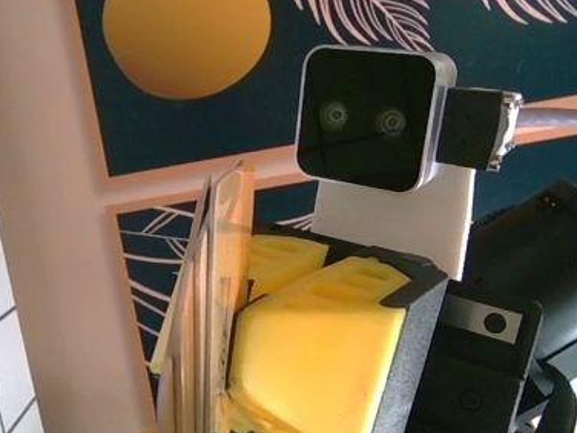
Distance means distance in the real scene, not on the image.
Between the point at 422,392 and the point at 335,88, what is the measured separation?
94 millimetres

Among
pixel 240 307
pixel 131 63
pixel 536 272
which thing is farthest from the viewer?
pixel 131 63

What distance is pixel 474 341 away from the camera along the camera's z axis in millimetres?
183

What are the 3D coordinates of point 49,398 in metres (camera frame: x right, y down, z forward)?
(-0.276, 0.211, 0.668)

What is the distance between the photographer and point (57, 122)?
643 mm

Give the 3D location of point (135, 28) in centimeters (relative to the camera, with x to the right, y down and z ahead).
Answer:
(-16.6, -20.3, 64.7)

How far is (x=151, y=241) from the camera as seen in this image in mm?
672

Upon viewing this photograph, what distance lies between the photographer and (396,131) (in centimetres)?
18.6

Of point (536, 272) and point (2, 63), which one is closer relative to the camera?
point (536, 272)

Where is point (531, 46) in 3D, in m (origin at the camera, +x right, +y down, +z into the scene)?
(0.259, -0.181, 0.692)

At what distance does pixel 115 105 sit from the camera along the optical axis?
65.2 cm

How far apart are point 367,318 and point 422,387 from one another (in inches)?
2.53

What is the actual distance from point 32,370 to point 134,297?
0.476 ft

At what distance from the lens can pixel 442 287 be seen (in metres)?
0.16

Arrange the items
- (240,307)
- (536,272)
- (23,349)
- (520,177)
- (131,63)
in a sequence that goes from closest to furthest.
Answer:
(240,307) → (536,272) → (23,349) → (131,63) → (520,177)

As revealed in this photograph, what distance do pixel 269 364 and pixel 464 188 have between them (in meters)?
0.10

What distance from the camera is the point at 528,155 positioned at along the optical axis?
70.6 cm

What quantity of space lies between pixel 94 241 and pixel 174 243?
90mm

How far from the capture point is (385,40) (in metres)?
0.68

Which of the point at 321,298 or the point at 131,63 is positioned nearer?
the point at 321,298

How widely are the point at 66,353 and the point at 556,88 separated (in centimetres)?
61.8

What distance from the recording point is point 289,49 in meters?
0.67

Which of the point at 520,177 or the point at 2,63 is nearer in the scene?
the point at 2,63
